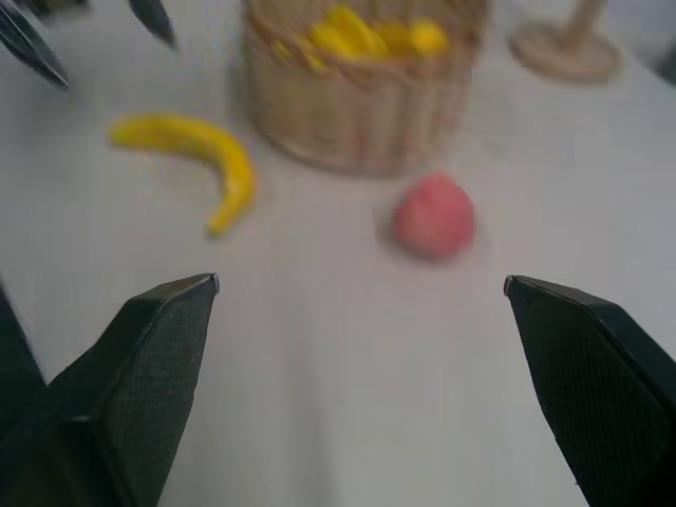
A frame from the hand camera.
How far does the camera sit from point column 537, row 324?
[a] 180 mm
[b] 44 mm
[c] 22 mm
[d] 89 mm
[d]
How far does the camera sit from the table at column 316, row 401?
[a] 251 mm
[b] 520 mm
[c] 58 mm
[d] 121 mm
[a]
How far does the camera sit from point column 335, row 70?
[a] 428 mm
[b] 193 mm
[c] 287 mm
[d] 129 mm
[c]
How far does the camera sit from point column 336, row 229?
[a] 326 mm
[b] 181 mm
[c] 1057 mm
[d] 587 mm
[a]
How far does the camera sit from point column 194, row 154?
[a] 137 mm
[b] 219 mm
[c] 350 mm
[c]
